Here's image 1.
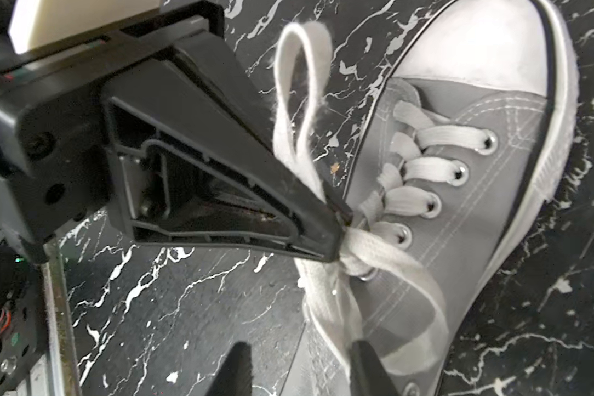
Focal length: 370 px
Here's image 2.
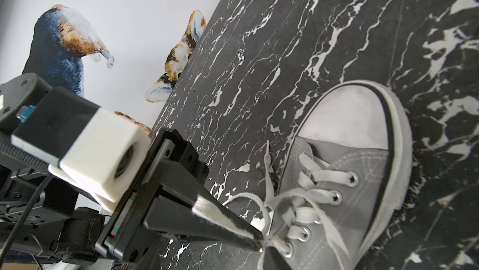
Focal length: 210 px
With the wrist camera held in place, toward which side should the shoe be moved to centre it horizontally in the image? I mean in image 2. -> left
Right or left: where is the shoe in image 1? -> right
